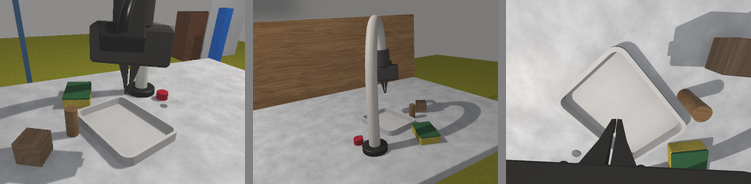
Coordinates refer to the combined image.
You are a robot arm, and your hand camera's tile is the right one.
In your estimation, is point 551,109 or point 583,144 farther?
point 583,144

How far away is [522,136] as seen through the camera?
0.925 ft

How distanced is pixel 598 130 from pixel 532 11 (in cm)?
23.0

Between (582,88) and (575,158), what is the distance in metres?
0.185

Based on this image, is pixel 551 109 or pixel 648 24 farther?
pixel 551 109

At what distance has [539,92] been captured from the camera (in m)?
0.243

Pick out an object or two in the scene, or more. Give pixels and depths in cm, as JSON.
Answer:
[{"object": "block", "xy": [730, 57], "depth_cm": 17.3}, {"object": "coin", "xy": [576, 153], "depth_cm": 29.9}, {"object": "tray", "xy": [621, 101], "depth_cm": 24.8}, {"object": "cylinder", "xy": [694, 105], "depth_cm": 18.9}, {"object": "sponge", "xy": [687, 155], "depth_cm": 26.1}]

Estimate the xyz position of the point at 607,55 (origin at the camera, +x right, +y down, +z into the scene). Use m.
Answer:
(-0.032, -0.055, 0.197)

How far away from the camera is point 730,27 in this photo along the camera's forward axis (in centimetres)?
20.3

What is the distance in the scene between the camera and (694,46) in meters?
0.213

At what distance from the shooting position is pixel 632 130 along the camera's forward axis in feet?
0.899

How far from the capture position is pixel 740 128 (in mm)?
276

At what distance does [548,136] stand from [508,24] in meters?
0.218

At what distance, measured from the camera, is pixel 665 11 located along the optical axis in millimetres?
195

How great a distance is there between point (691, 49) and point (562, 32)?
210 mm

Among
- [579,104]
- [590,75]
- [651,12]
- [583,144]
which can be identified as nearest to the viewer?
[651,12]

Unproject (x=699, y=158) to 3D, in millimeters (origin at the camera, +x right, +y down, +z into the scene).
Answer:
(144, 135, 265)

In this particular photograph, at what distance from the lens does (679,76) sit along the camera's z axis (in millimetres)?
233
